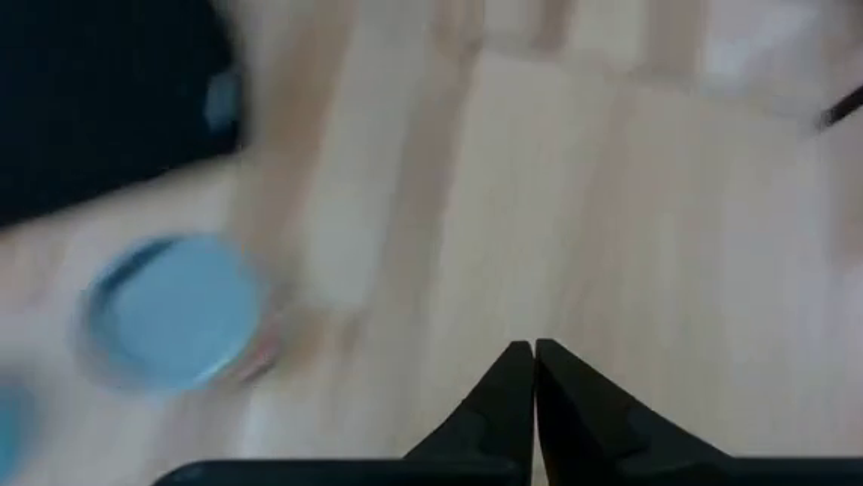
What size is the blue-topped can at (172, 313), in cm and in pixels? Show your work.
True size: about 6.1 cm
Opposite edges: (139, 248), (206, 380)
Apparent size = sqrt((206 - 139)^2 + (380 - 248)^2) = 148 px
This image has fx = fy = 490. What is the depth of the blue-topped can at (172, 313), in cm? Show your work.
Depth = focal length * true size / apparent size = 490 * 6.1 / 148 = 20.2 cm
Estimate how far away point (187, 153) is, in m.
0.253
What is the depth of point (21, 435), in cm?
21.9
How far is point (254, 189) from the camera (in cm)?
26.4
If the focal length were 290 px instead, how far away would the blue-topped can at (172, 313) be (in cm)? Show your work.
Depth = focal length * true size / apparent size = 290 * 6.1 / 148 = 12.0 cm
